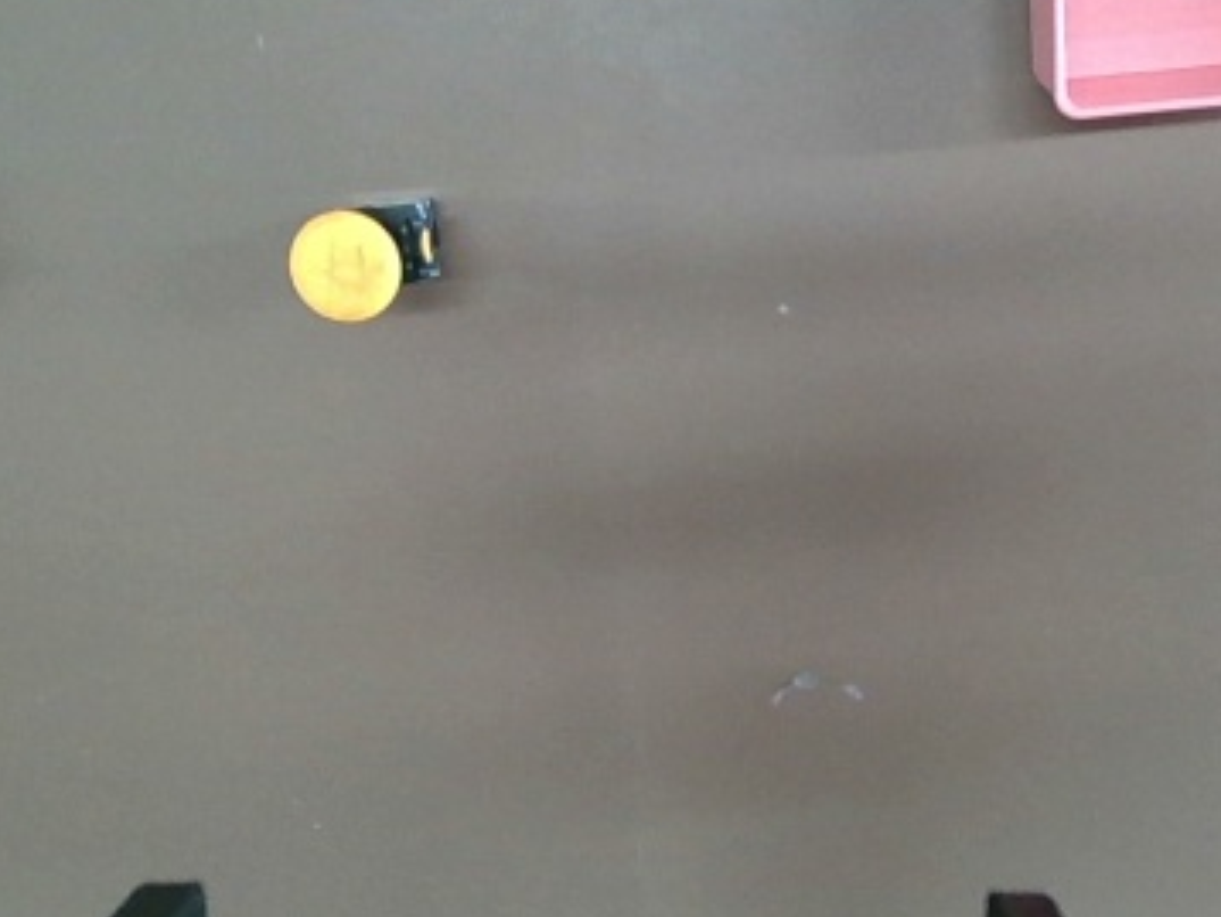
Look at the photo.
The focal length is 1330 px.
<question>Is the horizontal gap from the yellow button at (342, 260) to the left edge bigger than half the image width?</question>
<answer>no</answer>
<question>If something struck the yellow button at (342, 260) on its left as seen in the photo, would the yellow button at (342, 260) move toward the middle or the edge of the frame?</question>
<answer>the middle</answer>
